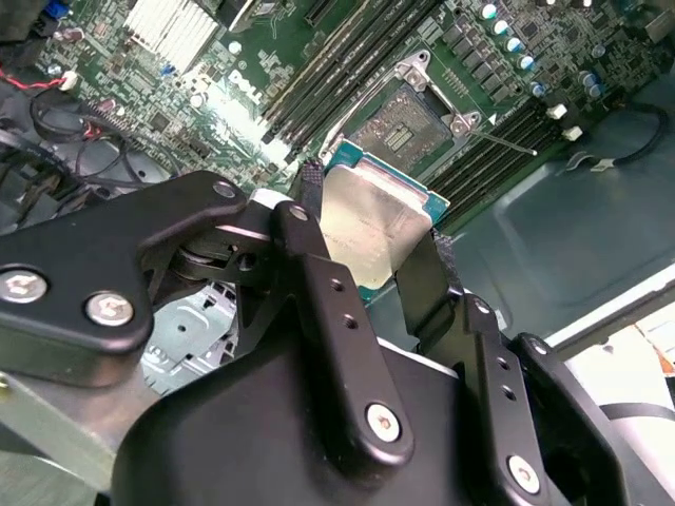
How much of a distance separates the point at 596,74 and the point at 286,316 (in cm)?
29.1

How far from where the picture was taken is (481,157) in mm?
305

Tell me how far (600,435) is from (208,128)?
0.961 feet

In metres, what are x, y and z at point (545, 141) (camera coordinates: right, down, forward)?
(0.150, -0.078, 0.296)

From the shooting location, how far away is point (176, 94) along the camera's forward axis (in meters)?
0.292

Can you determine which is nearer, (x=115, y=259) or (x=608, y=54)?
(x=115, y=259)

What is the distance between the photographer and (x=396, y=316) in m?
0.330

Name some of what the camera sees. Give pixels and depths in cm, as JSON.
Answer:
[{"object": "cpu", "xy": [369, 211], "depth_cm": 14.5}]

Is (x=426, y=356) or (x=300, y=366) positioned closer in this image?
(x=300, y=366)

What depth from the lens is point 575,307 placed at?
20.6cm

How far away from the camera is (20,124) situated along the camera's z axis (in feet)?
0.954

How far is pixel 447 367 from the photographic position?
0.103 meters

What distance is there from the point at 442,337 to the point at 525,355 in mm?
22

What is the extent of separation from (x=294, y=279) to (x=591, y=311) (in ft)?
0.545

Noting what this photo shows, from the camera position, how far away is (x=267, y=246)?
0.105 m

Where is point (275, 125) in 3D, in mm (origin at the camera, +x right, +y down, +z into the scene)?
(-42, -89, 297)

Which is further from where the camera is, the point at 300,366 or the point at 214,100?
the point at 214,100

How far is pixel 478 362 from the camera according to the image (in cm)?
9.1
